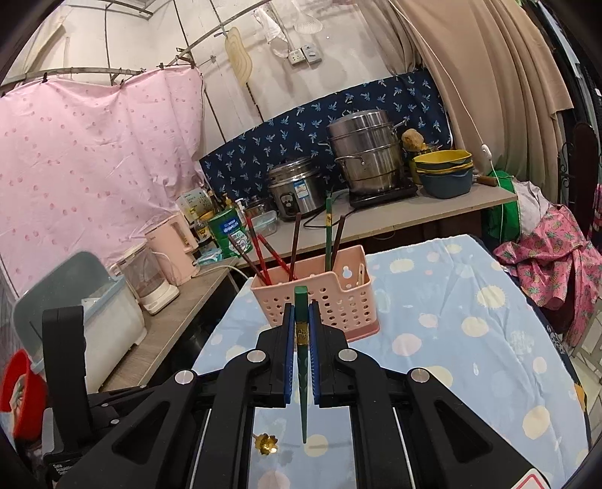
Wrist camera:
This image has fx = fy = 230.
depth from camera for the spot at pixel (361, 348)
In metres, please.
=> about 0.354 meters
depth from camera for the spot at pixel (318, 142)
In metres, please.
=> about 1.130 meters
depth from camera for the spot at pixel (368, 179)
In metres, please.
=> about 0.838 meters
